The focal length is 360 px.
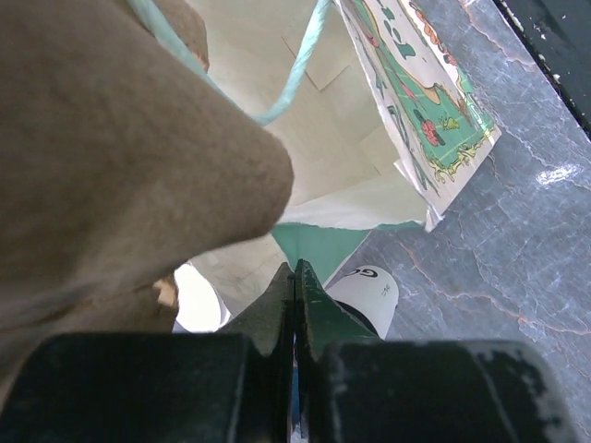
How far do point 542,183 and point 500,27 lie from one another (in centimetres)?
13.1

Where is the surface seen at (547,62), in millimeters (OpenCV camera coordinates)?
(190, -124, 276)

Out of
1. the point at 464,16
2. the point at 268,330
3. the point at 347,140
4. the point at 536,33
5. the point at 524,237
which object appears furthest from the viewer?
the point at 347,140

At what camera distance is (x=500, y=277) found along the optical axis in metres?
0.34

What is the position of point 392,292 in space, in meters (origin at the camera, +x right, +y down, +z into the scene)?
(0.098, 0.074, 0.386)

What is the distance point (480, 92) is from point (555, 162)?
8.4cm

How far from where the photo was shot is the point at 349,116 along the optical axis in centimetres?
37.2

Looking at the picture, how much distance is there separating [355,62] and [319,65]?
3.9cm

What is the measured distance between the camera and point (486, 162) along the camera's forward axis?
1.051ft

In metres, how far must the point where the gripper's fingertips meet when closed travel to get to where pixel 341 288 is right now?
0.22

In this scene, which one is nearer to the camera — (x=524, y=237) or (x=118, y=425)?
(x=118, y=425)

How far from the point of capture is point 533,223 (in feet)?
1.04

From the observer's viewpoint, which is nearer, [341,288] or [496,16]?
[496,16]

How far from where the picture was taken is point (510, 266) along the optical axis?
338mm

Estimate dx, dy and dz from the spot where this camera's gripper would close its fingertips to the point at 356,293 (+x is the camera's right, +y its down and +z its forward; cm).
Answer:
(5.5, 4.8, 19.6)

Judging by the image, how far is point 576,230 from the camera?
0.30m

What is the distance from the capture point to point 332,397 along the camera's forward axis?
0.03 meters

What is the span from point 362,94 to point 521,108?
140 millimetres

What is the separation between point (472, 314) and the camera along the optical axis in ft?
1.22

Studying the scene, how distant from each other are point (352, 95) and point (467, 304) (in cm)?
24.4

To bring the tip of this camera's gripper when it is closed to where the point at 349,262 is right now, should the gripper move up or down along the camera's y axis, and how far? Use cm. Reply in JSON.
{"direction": "down", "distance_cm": 2.8}

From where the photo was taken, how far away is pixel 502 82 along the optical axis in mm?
295

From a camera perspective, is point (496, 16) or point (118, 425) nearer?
point (118, 425)

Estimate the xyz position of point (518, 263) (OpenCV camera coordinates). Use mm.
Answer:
(202, 38, 333)

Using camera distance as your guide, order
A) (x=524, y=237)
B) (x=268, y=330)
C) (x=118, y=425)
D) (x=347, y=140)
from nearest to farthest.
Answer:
(x=118, y=425) → (x=268, y=330) → (x=524, y=237) → (x=347, y=140)

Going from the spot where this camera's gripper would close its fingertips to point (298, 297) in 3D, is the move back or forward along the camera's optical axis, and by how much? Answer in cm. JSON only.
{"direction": "back", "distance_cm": 4.5}

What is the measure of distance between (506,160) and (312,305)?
287 mm
